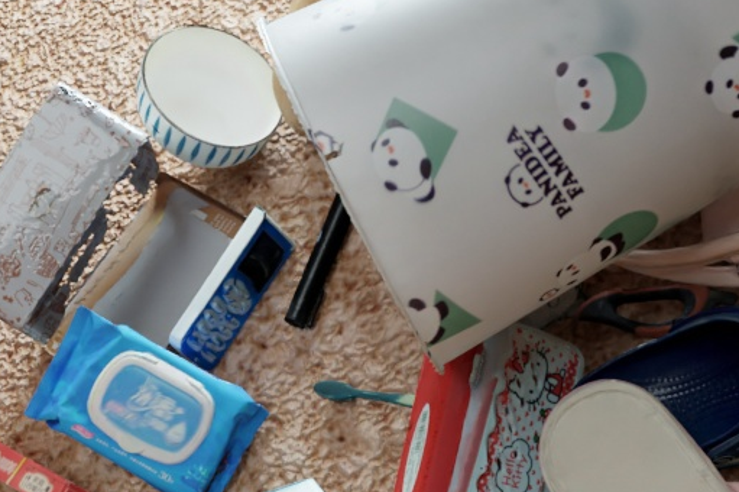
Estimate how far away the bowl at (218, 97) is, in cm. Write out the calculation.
Edges: (137, 103), (278, 103)
Actual size across the view: about 11.3 cm
Size in pixels = 278 - 137 = 141 px
Focal length: about 1330 px
Depth = focal length * actual size / size in pixels = 1330 * 11.3 / 141 = 106.6 cm
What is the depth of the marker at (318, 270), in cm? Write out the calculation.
Edges: (341, 199), (292, 327)
Actual size across the view: about 10.4 cm
Size in pixels = sqrt((341 - 292)^2 + (327 - 199)^2) = 137 px
Depth = focal length * actual size / size in pixels = 1330 * 10.4 / 137 = 101.0 cm
